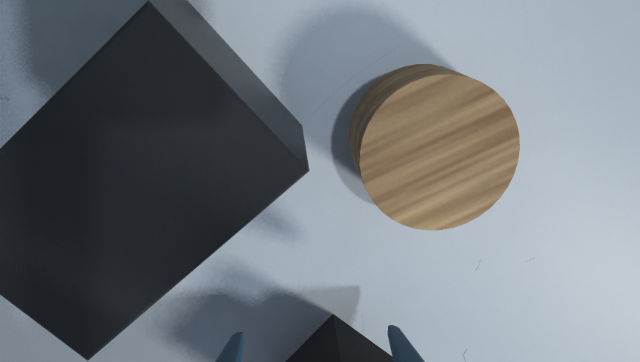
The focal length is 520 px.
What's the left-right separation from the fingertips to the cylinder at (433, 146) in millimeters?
right: 30 millimetres

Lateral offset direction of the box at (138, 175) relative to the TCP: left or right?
left

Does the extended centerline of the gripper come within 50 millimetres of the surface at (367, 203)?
yes

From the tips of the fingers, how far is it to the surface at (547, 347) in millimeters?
91 millimetres

